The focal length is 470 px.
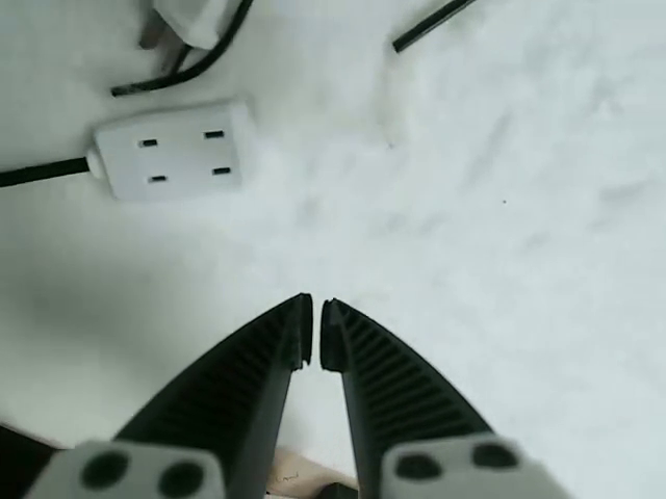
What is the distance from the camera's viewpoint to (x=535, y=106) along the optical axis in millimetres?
164

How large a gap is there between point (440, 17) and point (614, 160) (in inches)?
3.22

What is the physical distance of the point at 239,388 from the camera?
96 millimetres

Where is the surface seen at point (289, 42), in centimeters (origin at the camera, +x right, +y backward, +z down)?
(-1.2, -15.6, -6.7)

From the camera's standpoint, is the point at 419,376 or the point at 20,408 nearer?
the point at 419,376

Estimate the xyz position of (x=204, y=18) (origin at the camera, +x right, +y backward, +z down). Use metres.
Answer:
(-0.040, -0.152, -0.072)

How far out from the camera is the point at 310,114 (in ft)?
0.543

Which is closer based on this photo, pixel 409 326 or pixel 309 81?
pixel 309 81

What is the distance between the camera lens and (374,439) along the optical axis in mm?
84

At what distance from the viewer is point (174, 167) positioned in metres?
0.156

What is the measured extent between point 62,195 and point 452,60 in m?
0.148

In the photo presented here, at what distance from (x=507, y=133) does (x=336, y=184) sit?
0.063 metres

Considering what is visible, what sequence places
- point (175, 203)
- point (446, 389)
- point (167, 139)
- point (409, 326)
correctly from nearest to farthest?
point (446, 389) < point (167, 139) < point (175, 203) < point (409, 326)

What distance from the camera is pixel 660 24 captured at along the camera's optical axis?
153 millimetres

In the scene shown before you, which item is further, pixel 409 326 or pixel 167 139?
pixel 409 326

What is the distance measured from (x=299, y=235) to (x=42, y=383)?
13.6 centimetres

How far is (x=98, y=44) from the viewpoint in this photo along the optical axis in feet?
0.515

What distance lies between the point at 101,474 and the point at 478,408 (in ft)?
0.596

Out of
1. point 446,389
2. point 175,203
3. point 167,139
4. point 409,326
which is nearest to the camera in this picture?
point 446,389

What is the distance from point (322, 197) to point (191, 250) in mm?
56

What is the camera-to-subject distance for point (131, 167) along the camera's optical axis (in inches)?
6.19

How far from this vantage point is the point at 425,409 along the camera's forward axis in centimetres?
9.1

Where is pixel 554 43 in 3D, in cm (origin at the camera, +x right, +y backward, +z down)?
(7.4, -15.6, -6.6)
